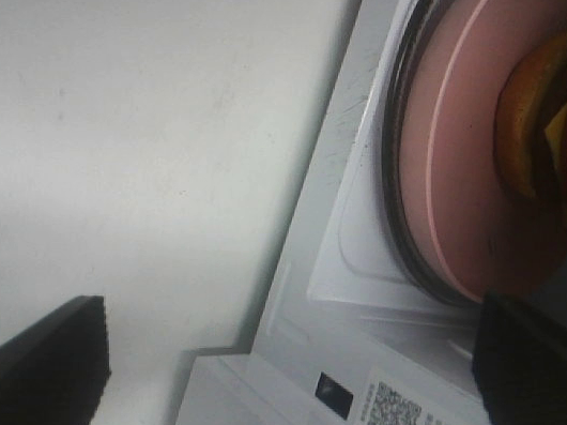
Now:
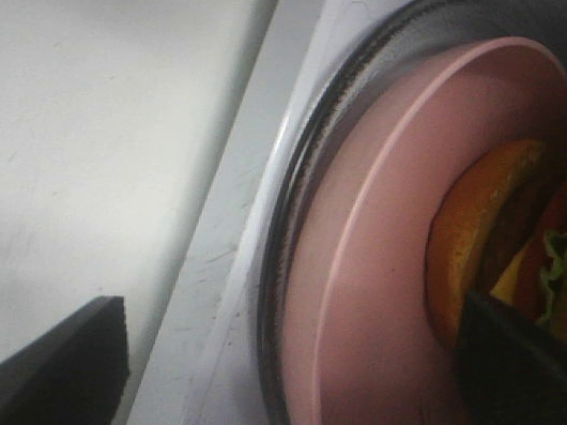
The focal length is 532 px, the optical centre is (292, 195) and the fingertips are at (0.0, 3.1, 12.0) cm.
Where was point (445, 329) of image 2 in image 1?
[509, 169]
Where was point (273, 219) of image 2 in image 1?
[390, 79]
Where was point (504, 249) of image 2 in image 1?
[555, 103]
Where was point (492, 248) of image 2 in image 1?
[546, 104]
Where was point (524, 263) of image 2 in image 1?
out of view
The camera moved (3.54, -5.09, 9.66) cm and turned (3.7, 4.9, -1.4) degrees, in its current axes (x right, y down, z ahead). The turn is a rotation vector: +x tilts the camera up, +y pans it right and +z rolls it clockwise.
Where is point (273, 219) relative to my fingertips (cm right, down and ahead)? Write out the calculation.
Match in image 1: (390, 79)
Lens distortion: small
Corrected for the turn = (390, 79) rotated by (-3.7, -4.9, 1.4) degrees = (345, 118)
Parallax in y = 118 - 219 = -101 px
Pixels from centre = 118 - 195 = -77 px
Depth = (focal length · move down - pixels from centre · move ahead) / parallax = (532 · (-5.09) - (-77) · 9.66) / (-101) = (-2707.88 - (-743.82)) / (-101) = -1964.06 / (-101) = 19.4 cm
Right of the camera = (x - centre x) · depth / focal length = (273 - 292) · 19.4 / 532 = -0.7 cm
Down from the camera = (y - centre y) · depth / focal length = (219 - 195) · 19.4 / 532 = 0.9 cm
Offset = (right, down, depth) - fingertips = (-0.7, 0.9, 19.4) - (0.0, 3.1, 12.0) = (-0.7, -2.2, 7.4) cm
Between the fingers? no
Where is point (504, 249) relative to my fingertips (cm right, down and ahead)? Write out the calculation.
Match in image 1: (555, 103)
Lens distortion: small
Corrected for the turn = (555, 103) rotated by (-3.7, -4.9, 1.4) degrees = (500, 146)
Parallax in y = 146 - 249 = -103 px
Pixels from centre = 146 - 195 = -49 px
Depth = (focal length · move down - pixels from centre · move ahead) / parallax = (532 · (-5.09) - (-49) · 9.66) / (-103) = (-2707.88 - (-473.34)) / (-103) = -2234.54 / (-103) = 21.7 cm
Right of the camera = (x - centre x) · depth / focal length = (504 - 292) · 21.7 / 532 = 8.6 cm
Down from the camera = (y - centre y) · depth / focal length = (249 - 195) · 21.7 / 532 = 2.2 cm
Offset = (right, down, depth) - fingertips = (8.6, 2.2, 21.7) - (0.0, 3.1, 12.0) = (8.6, -0.9, 9.7) cm
Between the fingers? no
